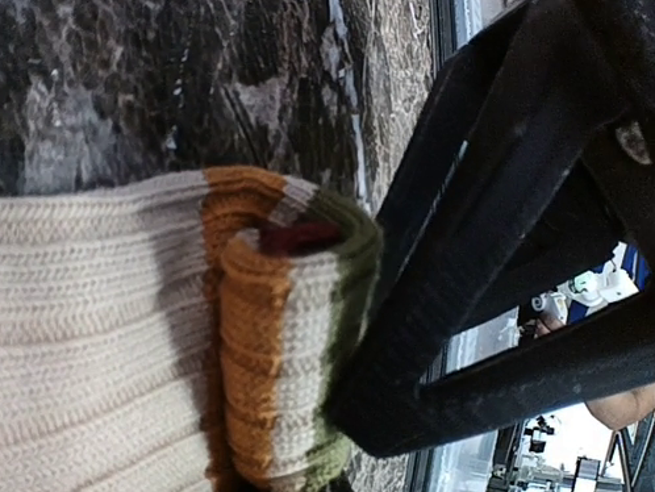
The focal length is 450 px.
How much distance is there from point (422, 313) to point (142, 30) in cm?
6.0

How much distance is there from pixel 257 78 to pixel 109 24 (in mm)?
36

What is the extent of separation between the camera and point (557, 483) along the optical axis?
2675mm

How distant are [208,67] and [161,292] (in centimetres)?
4.0

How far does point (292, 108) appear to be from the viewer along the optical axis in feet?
0.32

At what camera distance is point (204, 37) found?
72mm

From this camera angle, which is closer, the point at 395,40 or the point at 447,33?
the point at 395,40

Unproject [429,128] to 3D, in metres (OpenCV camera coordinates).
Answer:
(0.024, -0.027, 0.100)

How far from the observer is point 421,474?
9.33 inches

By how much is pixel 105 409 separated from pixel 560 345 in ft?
0.23

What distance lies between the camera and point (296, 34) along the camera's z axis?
0.320 feet

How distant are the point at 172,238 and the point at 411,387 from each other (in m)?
0.04

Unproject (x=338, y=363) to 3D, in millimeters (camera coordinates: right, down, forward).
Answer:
(2, 20, 75)

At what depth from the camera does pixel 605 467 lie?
2.59 metres

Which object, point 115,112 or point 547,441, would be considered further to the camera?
point 547,441

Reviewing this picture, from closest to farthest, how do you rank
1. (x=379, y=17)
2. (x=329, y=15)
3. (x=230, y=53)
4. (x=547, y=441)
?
(x=230, y=53), (x=329, y=15), (x=379, y=17), (x=547, y=441)

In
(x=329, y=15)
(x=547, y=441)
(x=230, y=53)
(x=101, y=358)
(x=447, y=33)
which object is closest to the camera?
(x=101, y=358)

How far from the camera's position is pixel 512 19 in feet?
0.26

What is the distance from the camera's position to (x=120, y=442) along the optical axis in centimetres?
5.9

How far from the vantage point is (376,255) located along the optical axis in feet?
0.25

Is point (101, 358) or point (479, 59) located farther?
point (479, 59)

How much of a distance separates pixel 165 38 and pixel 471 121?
0.227 feet

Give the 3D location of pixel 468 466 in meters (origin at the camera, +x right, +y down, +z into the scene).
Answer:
(0.138, 0.208, 0.382)
